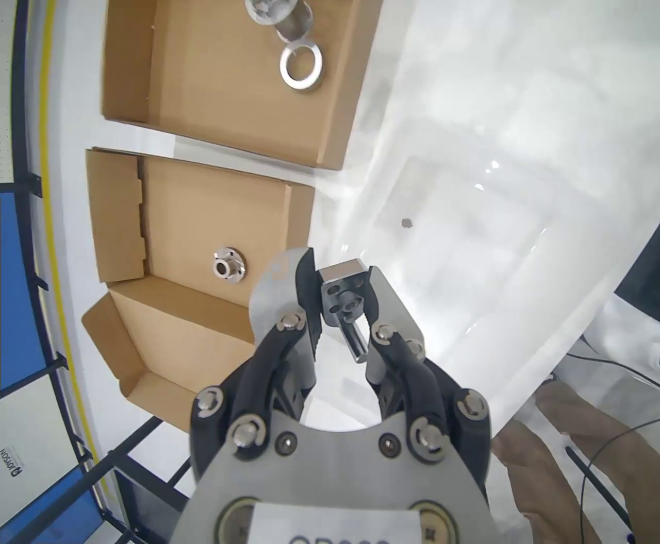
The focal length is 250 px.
Operator: Give the depth of the flanged hub near (x=230, y=262) relative to the camera.
Robot: From the viewpoint of this photo, the flanged hub near (x=230, y=262) is 354 millimetres away.
Operator: I wonder if the spot at (x=185, y=201) is further away from the camera than the spot at (x=488, y=311).
Robot: yes
Operator: Next: the spot at (x=435, y=109) or the spot at (x=111, y=219), which is closer to the camera?
Robot: The spot at (x=435, y=109) and the spot at (x=111, y=219) differ in depth, and the closer of them is the spot at (x=435, y=109).
Operator: If I drew a straight line from the flanged hub near (x=230, y=262) to the spot at (x=148, y=82), how long would it be?
Robot: Measured in 3D, the distance from the flanged hub near (x=230, y=262) to the spot at (x=148, y=82) is 288 millimetres.
Operator: Where along the depth axis is the spot at (x=116, y=242), counting from the camera?
Robot: Seen from the camera, the spot at (x=116, y=242) lies at a depth of 357 millimetres.
